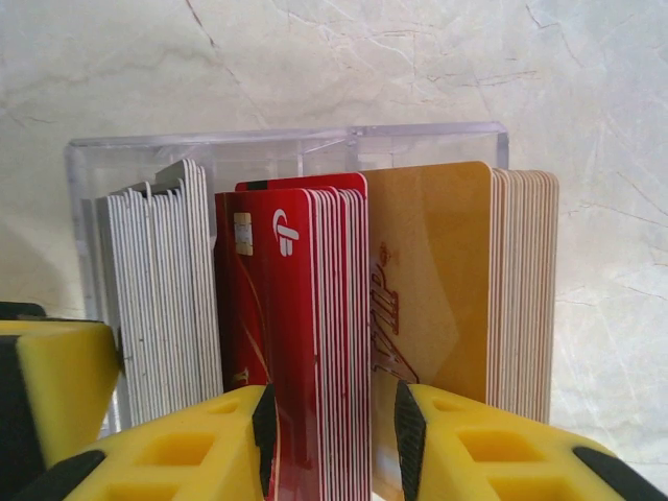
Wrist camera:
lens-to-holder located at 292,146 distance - 14.6 cm.
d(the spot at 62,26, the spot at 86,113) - 2.7 cm.
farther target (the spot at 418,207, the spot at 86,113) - The spot at 86,113.
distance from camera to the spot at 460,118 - 15.2 cm.
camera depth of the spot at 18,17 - 13.0 cm.
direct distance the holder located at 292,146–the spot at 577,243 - 12.1 cm.
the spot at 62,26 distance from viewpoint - 13.2 cm.
